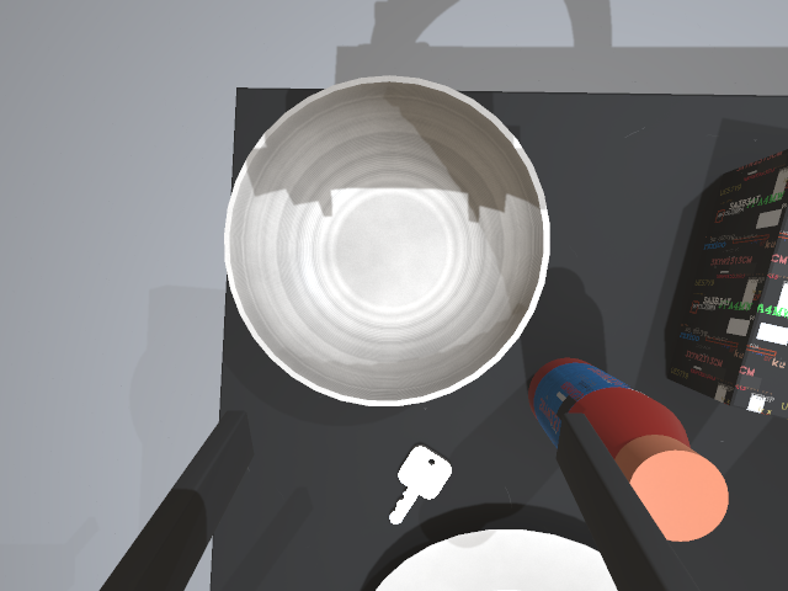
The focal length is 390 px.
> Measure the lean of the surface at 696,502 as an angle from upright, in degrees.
90 degrees
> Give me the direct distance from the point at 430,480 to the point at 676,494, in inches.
5.8 in
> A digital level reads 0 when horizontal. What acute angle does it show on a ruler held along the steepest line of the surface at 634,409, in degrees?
65 degrees
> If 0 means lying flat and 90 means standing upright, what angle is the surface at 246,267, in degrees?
66 degrees
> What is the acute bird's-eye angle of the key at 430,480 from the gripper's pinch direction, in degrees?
58 degrees
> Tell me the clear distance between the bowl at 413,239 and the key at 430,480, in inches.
2.1 in
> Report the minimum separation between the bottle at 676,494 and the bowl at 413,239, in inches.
1.3 in
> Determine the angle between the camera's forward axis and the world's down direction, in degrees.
7 degrees
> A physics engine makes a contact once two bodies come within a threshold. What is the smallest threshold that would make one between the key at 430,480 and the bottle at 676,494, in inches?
2.4 in
